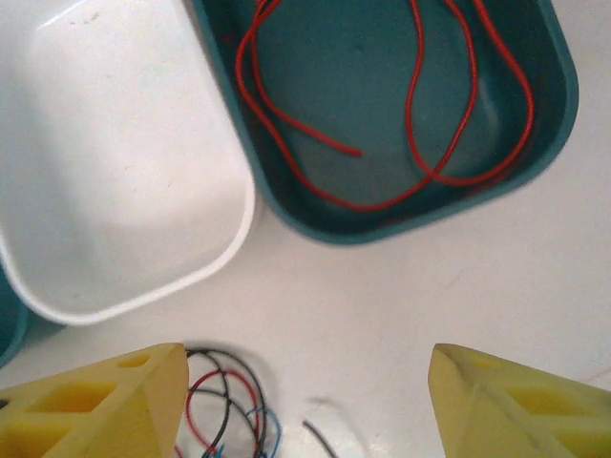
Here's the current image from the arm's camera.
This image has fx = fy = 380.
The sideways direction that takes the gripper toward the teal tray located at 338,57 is right.
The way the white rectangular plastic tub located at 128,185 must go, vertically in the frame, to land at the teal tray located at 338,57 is up.
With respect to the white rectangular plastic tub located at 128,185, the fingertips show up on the right side of the frame.
